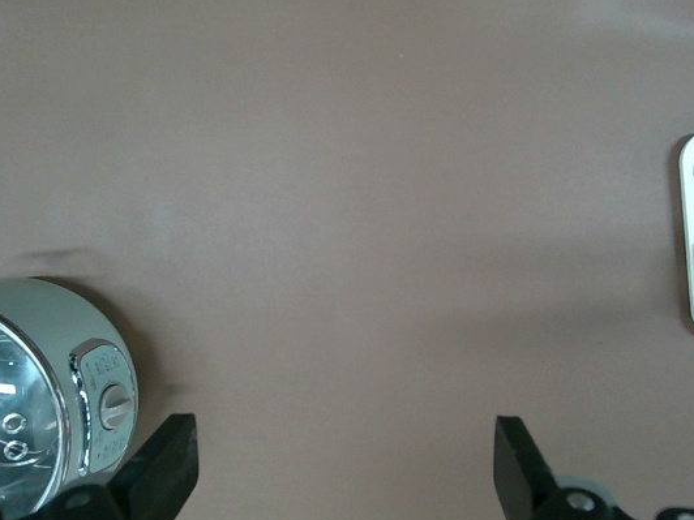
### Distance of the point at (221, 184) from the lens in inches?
About 21.8 in

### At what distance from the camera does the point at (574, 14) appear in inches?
About 20.3 in

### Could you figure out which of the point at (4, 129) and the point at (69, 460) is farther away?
The point at (4, 129)

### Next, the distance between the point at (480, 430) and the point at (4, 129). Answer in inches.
About 24.2 in

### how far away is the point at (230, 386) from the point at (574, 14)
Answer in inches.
About 21.4 in

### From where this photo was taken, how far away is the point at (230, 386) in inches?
About 22.1 in

